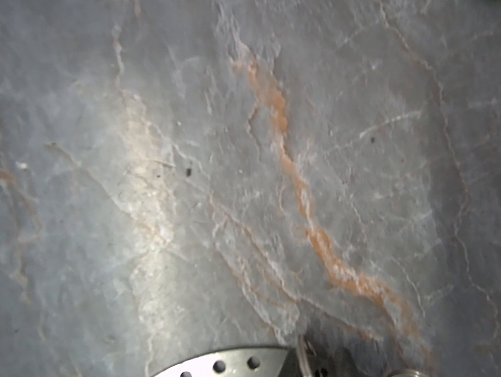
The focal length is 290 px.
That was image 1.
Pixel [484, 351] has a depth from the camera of nine centimetres.
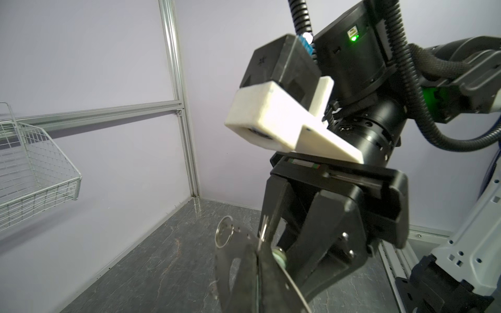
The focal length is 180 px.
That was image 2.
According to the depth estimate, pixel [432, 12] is forty-three centimetres from the camera.
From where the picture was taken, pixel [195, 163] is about eighty-one centimetres away.
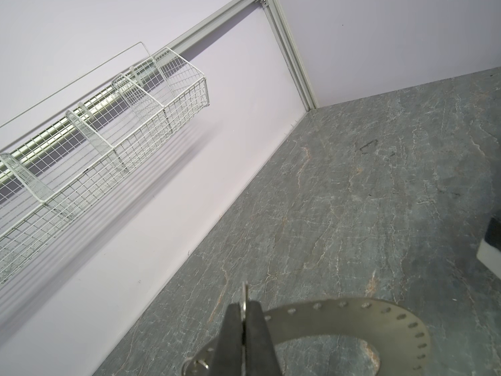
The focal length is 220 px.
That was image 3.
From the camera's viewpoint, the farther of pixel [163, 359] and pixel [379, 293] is pixel [163, 359].
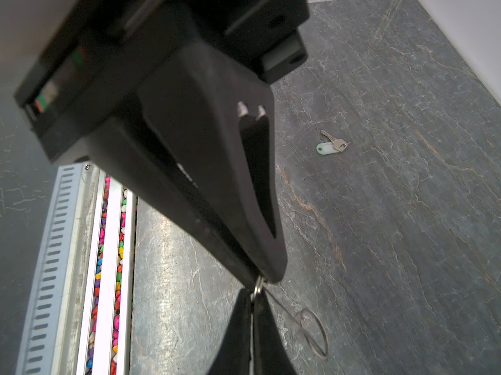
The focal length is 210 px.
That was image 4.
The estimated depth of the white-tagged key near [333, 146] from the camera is thirty-eight centimetres.
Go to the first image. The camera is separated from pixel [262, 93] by ten centimetres.
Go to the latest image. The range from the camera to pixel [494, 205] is thirty-four centimetres.
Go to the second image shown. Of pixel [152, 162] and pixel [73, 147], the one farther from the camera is pixel [152, 162].
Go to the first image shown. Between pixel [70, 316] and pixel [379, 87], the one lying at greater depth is pixel [70, 316].
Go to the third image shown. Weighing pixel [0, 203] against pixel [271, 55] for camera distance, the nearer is pixel [0, 203].
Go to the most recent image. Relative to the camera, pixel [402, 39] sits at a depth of forty-nine centimetres.
